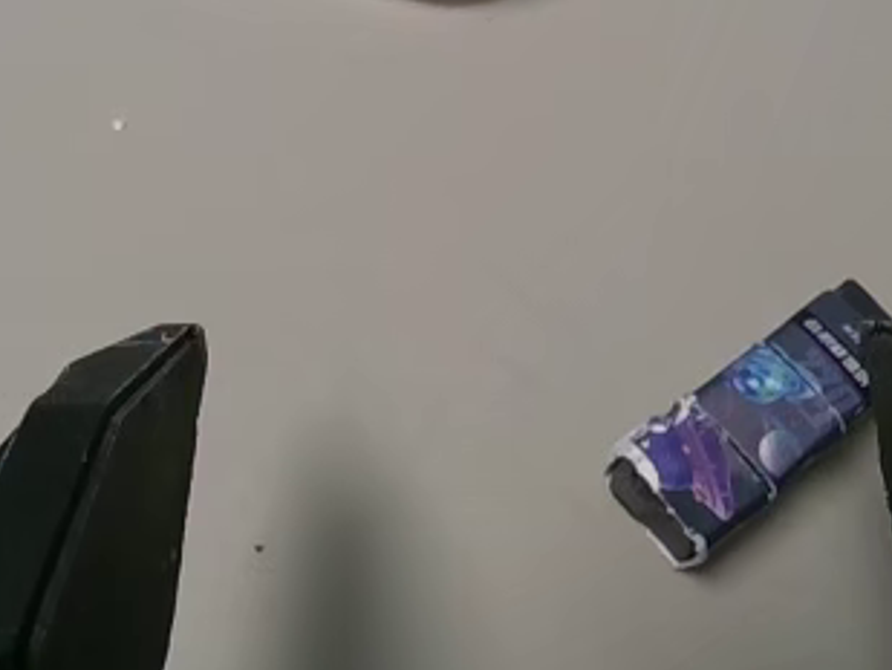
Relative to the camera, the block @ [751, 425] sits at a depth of 15 cm.
